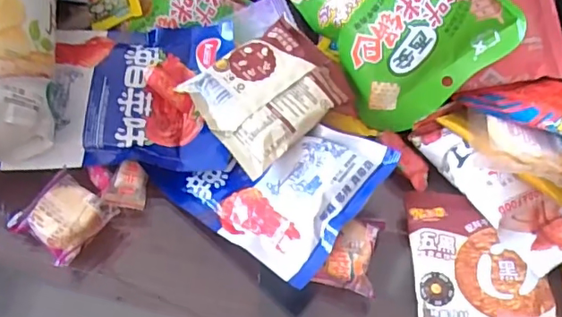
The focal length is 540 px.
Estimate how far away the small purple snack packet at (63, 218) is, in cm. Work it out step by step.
Edges: (113, 206), (55, 266)
Physical size ≈ 5.6 cm
Size in pixels = √((113 − 55)² + (266 − 206)²) = 83 px
Distance = focal length × physical size / size in pixels = 540 × 5.6 / 83 = 36.4 cm
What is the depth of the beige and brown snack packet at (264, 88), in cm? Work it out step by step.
Edges: (214, 135), (317, 48)
Physical size ≈ 9.5 cm
Size in pixels = √((317 − 214)² + (135 − 48)²) = 135 px
Distance = focal length × physical size / size in pixels = 540 × 9.5 / 135 = 38.0 cm
